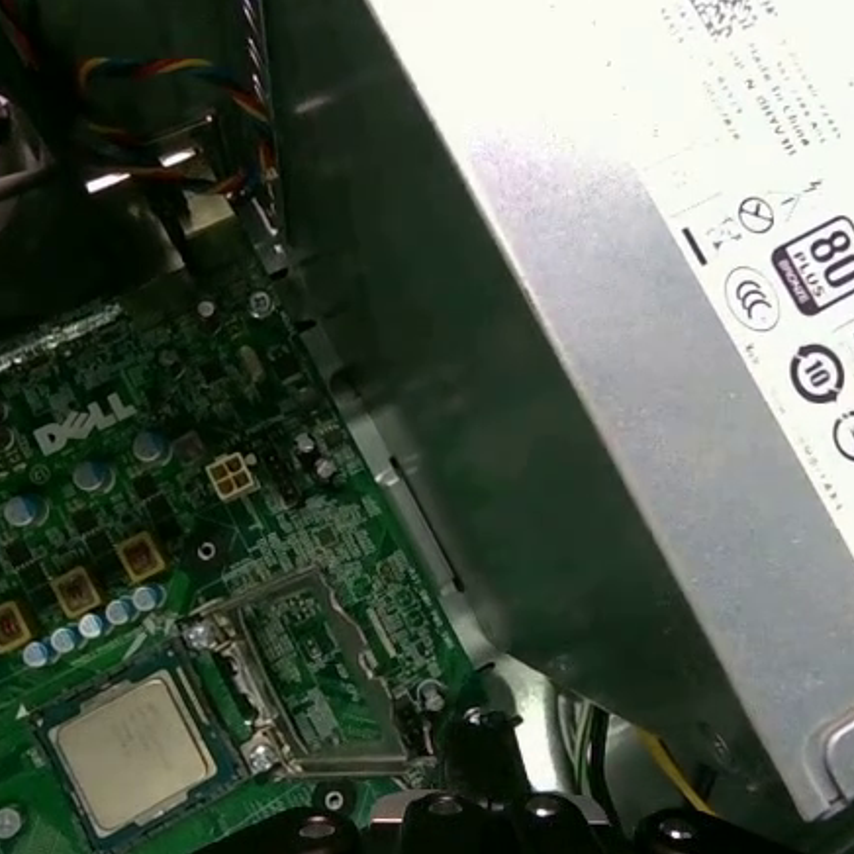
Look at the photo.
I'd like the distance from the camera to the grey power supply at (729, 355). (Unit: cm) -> 8.6 centimetres.
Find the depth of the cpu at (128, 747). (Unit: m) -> Looks like 0.196 metres.
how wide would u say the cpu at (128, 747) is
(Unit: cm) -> Somewhere near 3.2 centimetres.
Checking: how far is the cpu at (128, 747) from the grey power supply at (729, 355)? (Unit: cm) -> They're about 17.9 centimetres apart.
